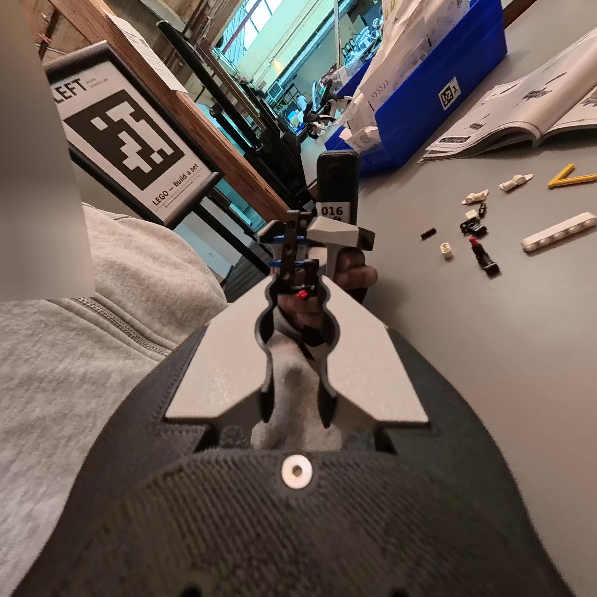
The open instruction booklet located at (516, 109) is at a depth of 0.27 m.
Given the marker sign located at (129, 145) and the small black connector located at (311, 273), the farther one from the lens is the marker sign.
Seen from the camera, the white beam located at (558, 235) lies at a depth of 0.18 m.
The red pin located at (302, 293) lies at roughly 0.14 m from the camera.
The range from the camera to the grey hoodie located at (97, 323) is 0.17 m.
